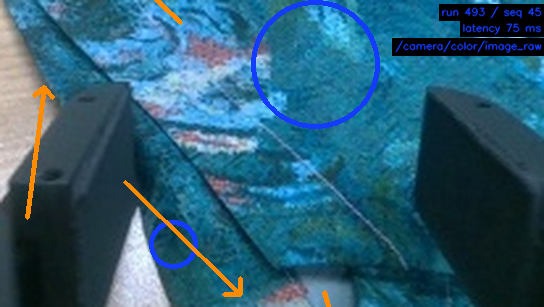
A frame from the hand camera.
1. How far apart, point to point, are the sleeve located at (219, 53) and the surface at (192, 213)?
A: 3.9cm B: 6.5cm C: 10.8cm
A
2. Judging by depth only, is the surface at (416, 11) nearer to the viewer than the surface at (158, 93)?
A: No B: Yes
A
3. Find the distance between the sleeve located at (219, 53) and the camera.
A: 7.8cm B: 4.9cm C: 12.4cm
C
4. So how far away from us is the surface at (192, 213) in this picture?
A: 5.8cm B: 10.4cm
B
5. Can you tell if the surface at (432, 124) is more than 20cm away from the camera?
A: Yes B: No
B
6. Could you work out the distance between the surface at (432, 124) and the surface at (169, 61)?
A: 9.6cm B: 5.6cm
B
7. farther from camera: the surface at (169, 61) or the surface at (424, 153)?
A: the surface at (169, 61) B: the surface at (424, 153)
A
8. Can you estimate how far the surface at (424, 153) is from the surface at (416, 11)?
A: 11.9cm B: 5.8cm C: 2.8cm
B
